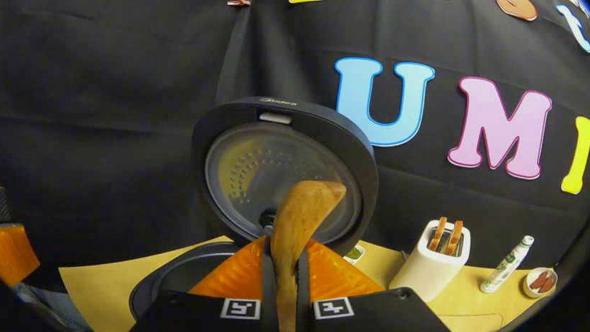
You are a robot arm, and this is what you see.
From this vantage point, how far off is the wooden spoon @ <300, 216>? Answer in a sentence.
The estimated depth of the wooden spoon @ <300, 216> from the camera is 11.2 cm.

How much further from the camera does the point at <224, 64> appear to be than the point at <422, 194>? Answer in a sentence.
Depth-wise, the point at <224, 64> exceeds the point at <422, 194> by 19.2 cm.

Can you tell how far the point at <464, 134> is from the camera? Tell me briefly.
The point at <464, 134> is at a depth of 55.9 cm.

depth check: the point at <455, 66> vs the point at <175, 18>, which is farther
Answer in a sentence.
When the point at <455, 66> and the point at <175, 18> are compared by camera distance, the farther is the point at <175, 18>.

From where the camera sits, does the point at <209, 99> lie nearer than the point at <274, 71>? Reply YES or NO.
NO

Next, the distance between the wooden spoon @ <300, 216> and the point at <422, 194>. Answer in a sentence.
As the crow flies, the wooden spoon @ <300, 216> to the point at <422, 194> is 67.3 cm.

